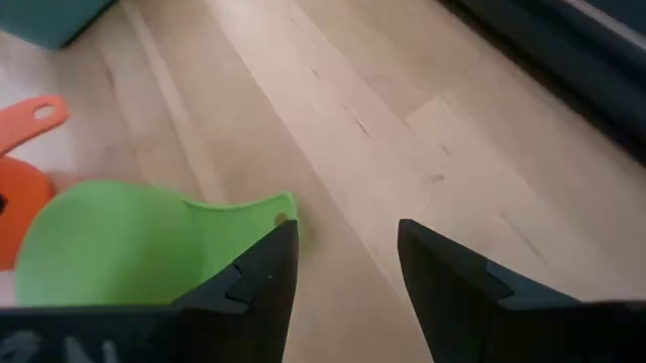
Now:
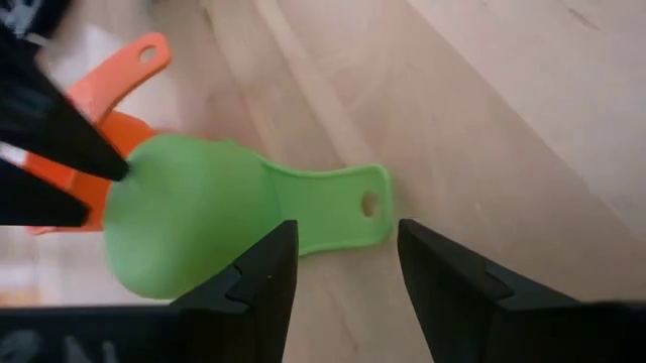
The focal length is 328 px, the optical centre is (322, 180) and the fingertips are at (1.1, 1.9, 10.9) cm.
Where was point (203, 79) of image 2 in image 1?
[101, 131]
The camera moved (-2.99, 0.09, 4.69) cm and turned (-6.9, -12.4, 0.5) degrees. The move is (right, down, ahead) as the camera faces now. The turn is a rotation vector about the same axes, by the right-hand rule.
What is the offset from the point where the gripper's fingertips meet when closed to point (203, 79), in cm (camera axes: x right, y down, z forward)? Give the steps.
Match in image 1: (101, 131)
Lens distortion: small
Without the rotation = (101, 131) rotated by (6.9, 12.4, -0.5) degrees = (188, 99)
Parallax in y = 99 - 79 = 20 px
Pixels from centre = 99 - 180 = -81 px
Depth = (focal length * move down - pixels from centre * move ahead) / parallax = (328 * 0.09 - (-81) * 4.69) / 20 = (29.52 - (-379.89)) / 20 = 409.41 / 20 = 20.5 cm
Right of the camera = (x - centre x) * depth / focal length = (203 - 322) * 20.5 / 328 = -7.4 cm
Down from the camera = (y - centre y) * depth / focal length = (79 - 180) * 20.5 / 328 = -6.3 cm
Offset = (right, down, depth) - fingertips = (-7.4, -6.3, 20.5) - (1.1, 1.9, 10.9) = (-8.5, -8.2, 9.6) cm
Between the fingers? no
